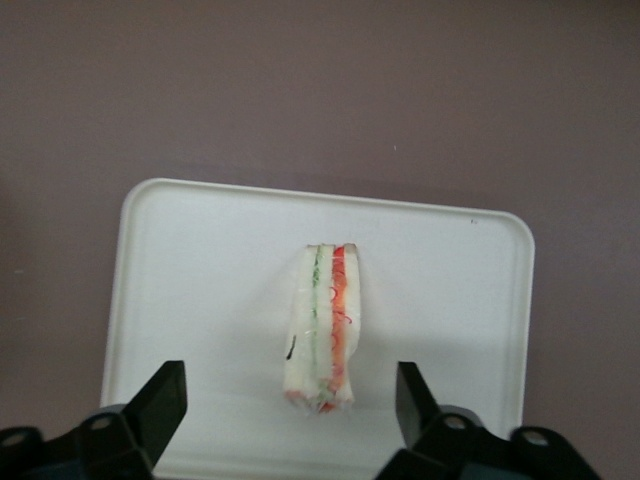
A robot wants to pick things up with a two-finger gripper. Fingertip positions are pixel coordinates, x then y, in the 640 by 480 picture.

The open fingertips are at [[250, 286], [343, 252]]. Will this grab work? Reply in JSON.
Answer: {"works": false, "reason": "off_balance"}

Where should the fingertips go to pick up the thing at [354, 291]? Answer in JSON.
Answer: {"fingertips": [[278, 318], [369, 327]]}

